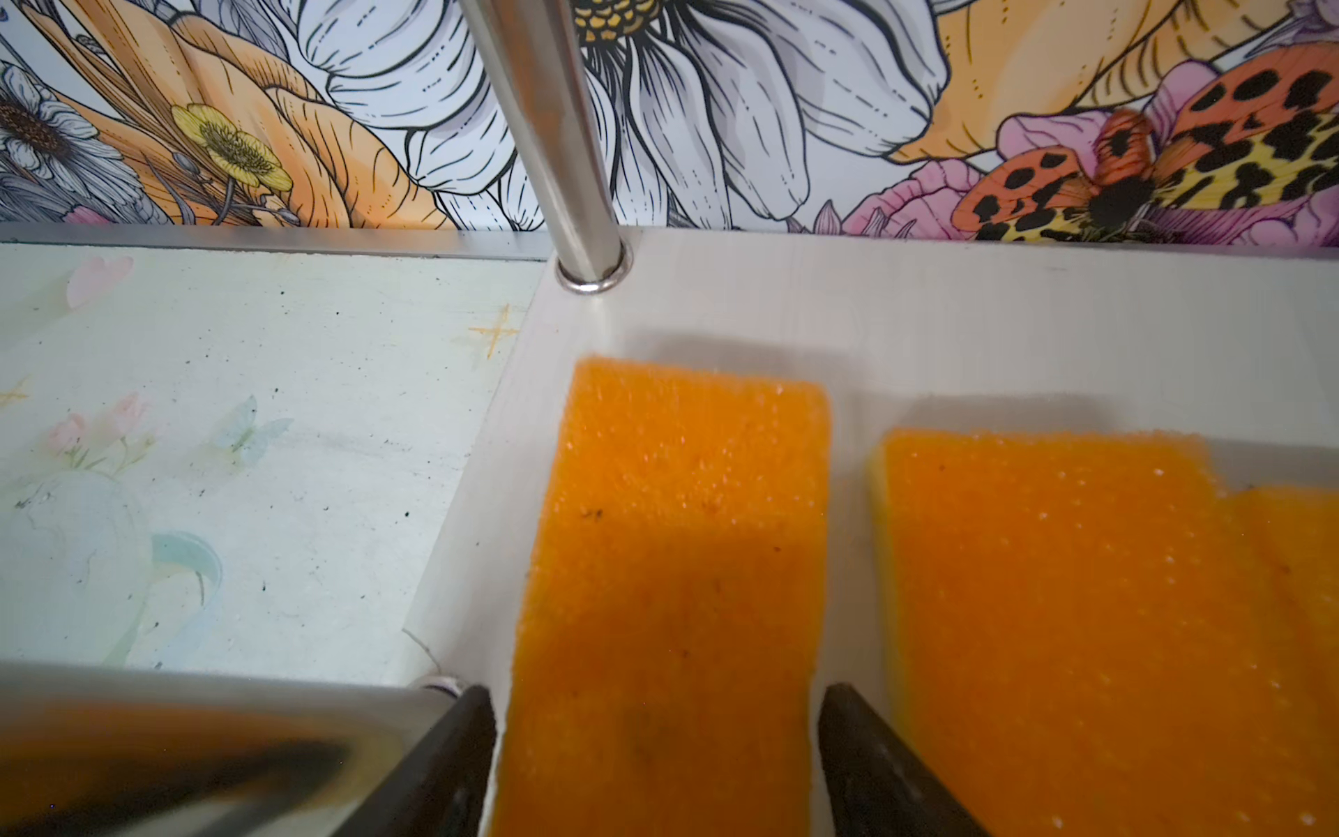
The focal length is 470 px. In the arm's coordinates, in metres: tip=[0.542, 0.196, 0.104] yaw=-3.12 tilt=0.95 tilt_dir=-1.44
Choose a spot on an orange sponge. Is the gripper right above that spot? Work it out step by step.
Orange sponge: pixel (671, 614)
Where the gripper would land: (660, 705)
Offset right in the picture: about 0.002 m
Offset up in the picture: about 0.016 m
Picture right, in the arm's axes = (cos(yaw), sin(yaw)) = (cos(-3.12), sin(-3.12)) = (-1.000, -0.022)
Picture up, in the arm's axes = (-sin(yaw), cos(yaw)) = (0.022, -1.000)
Move = offset right * picture right + offset up * picture up = 0.002 * (-1.000, -0.022) + 0.016 * (0.022, -1.000) = (-0.002, -0.016) m
New position = tip + move = (0.542, 0.196) + (-0.002, -0.016) = (0.540, 0.180) m
Distance to move = sqrt((-0.002)^2 + (-0.016)^2) = 0.016 m
Lined up (within 0.02 m)? 0.016 < 0.02, so yes
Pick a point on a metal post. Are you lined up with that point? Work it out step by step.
Metal post: pixel (523, 33)
Where the gripper would land: (660, 705)
Offset right in the picture: about -0.027 m
Offset up in the picture: about 0.136 m
Picture right, in the arm's axes = (cos(yaw), sin(yaw)) = (cos(-3.12), sin(-3.12)) = (-1.000, -0.022)
Picture up, in the arm's axes = (-sin(yaw), cos(yaw)) = (0.022, -1.000)
Move = offset right * picture right + offset up * picture up = -0.027 * (-1.000, -0.022) + 0.136 * (0.022, -1.000) = (0.030, -0.135) m
New position = tip + move = (0.542, 0.196) + (0.030, -0.135) = (0.572, 0.061) m
Distance to move = sqrt(0.030^2 + (-0.135)^2) = 0.138 m
Lined up (within 0.02 m)? 0.138 >= 0.02, so no
